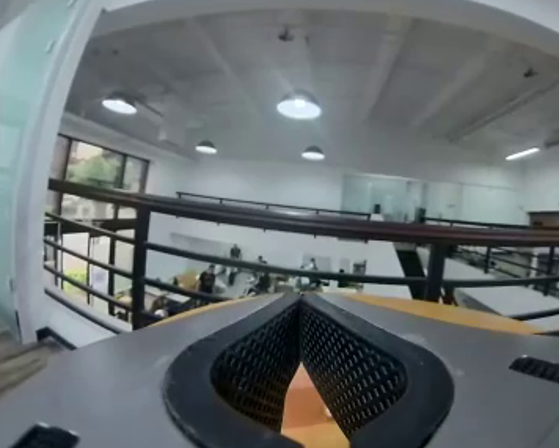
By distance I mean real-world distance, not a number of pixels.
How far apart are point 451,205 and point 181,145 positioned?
6838mm

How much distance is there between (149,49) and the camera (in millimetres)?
2976

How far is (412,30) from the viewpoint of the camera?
2296 mm

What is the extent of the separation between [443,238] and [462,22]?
1.18 m

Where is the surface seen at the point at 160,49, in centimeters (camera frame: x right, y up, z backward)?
(-199.4, 272.4, -300.9)

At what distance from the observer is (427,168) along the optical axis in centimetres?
544.1

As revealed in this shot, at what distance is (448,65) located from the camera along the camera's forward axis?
2756mm

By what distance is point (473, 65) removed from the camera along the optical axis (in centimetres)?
257.4

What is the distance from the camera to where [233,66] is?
3.53 metres

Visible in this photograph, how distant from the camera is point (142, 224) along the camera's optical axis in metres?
1.07

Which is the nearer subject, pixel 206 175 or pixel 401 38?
pixel 401 38

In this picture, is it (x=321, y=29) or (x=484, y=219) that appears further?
(x=484, y=219)

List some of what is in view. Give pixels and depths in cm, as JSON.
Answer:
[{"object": "metal railing", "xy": [416, 238], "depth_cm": 83.9}]

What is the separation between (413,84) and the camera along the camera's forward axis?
3.46 meters

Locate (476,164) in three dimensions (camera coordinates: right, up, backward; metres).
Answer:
(5.396, 1.435, -5.173)

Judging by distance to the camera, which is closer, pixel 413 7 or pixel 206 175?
pixel 413 7

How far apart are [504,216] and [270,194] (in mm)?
6702

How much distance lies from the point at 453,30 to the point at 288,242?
5645mm
